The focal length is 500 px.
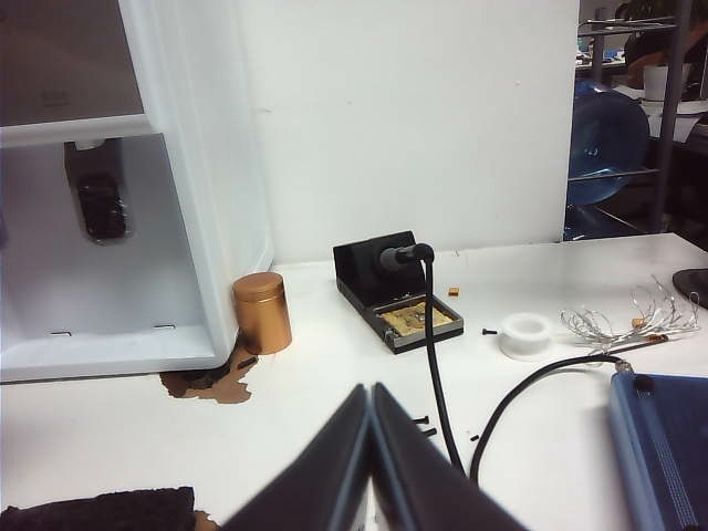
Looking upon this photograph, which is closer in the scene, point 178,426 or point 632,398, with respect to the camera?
point 632,398

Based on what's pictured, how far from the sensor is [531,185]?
2.128 ft

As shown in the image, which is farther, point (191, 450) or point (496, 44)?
point (496, 44)

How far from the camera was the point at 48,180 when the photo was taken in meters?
0.40

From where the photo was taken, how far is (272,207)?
0.65 meters

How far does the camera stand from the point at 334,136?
2.017 feet

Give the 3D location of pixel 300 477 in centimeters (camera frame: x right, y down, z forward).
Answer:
(-0.8, 2.8, 6.7)

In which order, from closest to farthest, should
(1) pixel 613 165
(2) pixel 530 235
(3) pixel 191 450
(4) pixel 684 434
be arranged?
(4) pixel 684 434 < (3) pixel 191 450 < (2) pixel 530 235 < (1) pixel 613 165

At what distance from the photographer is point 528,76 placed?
596 millimetres

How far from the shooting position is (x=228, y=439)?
369 millimetres

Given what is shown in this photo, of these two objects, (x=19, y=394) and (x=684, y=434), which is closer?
(x=684, y=434)

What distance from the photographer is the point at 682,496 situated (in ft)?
0.83

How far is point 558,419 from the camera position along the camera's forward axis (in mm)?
366

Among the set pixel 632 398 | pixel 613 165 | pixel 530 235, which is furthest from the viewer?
pixel 613 165

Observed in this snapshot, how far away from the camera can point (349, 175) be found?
63.4 cm

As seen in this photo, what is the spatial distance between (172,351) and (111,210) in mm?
136

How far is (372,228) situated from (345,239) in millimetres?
38

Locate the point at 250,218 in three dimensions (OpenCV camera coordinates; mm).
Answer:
(-120, -50, 548)

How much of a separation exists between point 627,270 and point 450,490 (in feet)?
1.93

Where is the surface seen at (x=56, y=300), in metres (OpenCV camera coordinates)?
(-0.279, 0.033, 0.466)

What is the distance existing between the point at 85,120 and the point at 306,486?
35.5 centimetres

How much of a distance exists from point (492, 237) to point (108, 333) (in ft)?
1.54

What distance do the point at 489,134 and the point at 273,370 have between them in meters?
0.39
